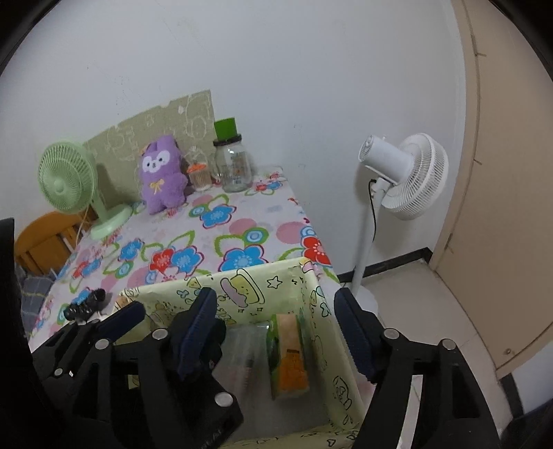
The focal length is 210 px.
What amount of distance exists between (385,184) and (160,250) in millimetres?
620

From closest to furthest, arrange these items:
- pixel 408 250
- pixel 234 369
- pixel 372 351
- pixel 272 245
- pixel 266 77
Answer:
pixel 372 351 < pixel 234 369 < pixel 272 245 < pixel 266 77 < pixel 408 250

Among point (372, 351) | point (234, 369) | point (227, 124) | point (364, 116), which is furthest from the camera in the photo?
point (364, 116)

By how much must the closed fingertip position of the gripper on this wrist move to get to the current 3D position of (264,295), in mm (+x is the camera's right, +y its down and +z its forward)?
(-11, 18, 63)

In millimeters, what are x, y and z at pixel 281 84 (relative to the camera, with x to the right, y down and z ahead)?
(18, -435, 499)

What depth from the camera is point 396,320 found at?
0.887 meters

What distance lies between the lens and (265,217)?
42.2cm

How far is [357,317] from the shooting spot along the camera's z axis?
8.3 centimetres

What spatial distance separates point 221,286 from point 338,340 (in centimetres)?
11.0

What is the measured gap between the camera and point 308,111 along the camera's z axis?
0.558m

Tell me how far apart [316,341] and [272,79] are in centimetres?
62.8

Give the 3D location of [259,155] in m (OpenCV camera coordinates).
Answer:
(-0.048, -0.250, 0.621)

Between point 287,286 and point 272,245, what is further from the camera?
point 272,245

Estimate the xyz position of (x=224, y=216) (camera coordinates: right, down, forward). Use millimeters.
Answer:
(-107, -44, 449)

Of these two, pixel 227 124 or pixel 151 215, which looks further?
pixel 151 215

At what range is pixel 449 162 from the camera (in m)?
0.695

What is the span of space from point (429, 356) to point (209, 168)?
0.663m

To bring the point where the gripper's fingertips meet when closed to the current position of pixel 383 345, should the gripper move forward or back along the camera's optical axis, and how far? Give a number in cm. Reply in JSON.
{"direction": "back", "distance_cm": 6.4}

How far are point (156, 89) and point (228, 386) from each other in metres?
0.699

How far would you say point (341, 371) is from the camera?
10.5 centimetres

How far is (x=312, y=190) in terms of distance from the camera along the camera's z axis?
2.367 feet

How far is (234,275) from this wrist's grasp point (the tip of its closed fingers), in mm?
62

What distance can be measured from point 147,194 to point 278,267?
487 mm

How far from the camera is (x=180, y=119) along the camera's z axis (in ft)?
1.680

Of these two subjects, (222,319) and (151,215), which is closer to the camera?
(222,319)

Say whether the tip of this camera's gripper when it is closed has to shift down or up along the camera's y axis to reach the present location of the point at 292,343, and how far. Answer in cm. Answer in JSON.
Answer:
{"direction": "down", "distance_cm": 4.7}

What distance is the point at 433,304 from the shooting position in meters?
0.887
